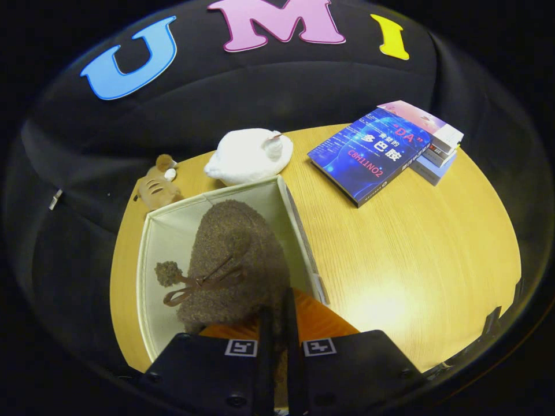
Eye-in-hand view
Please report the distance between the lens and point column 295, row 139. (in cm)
53.5
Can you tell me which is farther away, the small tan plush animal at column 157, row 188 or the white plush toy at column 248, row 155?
small tan plush animal
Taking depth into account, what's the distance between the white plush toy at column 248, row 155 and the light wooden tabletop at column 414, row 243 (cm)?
35.9
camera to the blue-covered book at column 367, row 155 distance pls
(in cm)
34.4
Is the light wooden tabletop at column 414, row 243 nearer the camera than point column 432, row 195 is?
Yes.
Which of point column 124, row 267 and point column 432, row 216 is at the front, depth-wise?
point column 432, row 216
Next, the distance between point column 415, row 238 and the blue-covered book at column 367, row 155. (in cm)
21.0
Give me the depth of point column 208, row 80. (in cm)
40.3
